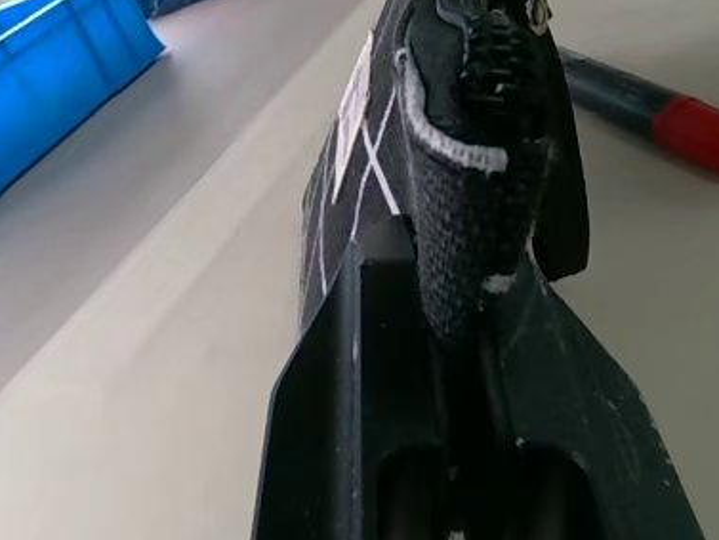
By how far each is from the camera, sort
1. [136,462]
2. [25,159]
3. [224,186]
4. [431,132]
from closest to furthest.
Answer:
[431,132] < [136,462] < [224,186] < [25,159]

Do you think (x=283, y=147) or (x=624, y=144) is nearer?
(x=624, y=144)

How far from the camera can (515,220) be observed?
0.206 feet

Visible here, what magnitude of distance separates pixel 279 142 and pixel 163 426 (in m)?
0.171

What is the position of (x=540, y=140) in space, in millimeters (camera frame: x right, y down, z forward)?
(15, -11, 62)

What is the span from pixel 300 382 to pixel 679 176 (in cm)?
18.8

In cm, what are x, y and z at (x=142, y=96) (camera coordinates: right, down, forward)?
(-15.5, -12.4, 53.1)

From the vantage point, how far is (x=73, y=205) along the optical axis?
1.348ft

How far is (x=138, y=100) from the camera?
527 mm

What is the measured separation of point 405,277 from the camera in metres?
0.073

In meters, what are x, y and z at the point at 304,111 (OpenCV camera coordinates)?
(-0.028, -0.080, 0.377)

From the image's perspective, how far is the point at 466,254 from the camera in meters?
0.064

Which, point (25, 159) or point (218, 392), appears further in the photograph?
point (25, 159)

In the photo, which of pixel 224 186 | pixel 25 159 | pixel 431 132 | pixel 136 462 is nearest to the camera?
pixel 431 132

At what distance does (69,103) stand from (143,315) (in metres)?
0.298

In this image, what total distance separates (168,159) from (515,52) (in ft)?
1.166

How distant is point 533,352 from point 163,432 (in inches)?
6.90

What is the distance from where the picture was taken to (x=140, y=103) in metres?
0.516

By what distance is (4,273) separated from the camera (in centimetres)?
36.8

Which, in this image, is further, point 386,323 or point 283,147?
point 283,147

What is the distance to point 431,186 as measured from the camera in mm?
64

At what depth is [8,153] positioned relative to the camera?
47.1cm

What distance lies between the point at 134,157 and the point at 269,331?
232mm
